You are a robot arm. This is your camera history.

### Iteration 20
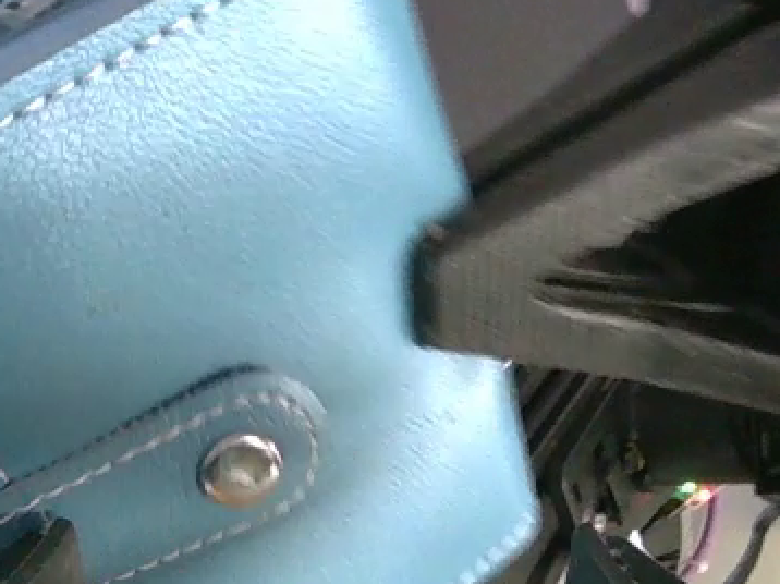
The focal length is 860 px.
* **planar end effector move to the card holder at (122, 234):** 0.8 inches left and 1.5 inches up
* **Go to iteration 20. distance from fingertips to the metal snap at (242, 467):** 0.6 inches

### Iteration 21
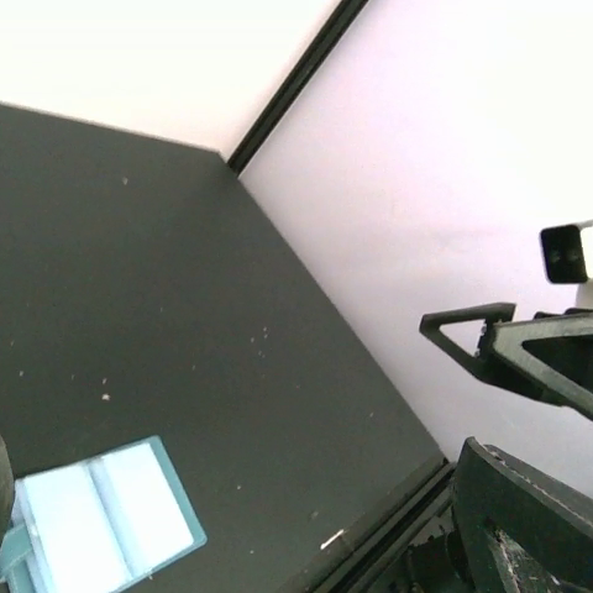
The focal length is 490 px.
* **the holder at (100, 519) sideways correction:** 4.1 inches left
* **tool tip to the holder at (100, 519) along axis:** 7.5 inches
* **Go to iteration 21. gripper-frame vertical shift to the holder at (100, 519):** 9.6 inches down
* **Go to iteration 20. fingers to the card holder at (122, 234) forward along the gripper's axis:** 0.2 inches
